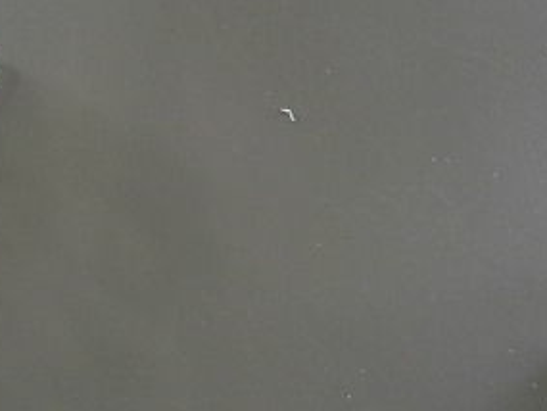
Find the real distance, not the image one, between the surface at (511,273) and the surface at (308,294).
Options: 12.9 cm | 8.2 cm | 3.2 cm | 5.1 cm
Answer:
8.2 cm
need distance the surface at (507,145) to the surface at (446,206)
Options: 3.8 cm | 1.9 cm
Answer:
3.8 cm
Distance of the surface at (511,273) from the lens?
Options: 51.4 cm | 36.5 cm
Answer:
36.5 cm
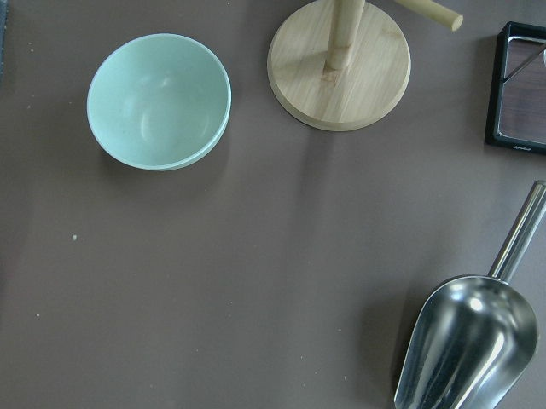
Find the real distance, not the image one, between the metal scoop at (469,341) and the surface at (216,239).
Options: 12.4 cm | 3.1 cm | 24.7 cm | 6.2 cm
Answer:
24.7 cm
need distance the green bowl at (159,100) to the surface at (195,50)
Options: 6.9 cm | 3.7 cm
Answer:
6.9 cm
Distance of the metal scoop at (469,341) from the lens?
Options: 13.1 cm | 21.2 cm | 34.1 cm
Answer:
34.1 cm
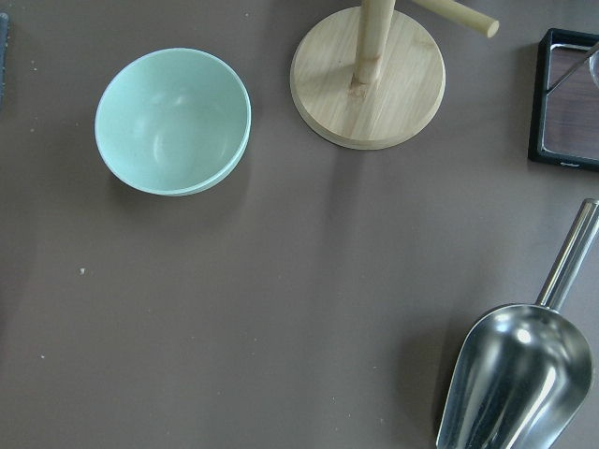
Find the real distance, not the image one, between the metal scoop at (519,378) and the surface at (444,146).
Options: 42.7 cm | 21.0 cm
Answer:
21.0 cm
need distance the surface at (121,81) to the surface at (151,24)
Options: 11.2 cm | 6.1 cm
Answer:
11.2 cm
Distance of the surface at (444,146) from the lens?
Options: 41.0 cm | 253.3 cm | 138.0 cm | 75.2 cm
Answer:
41.0 cm
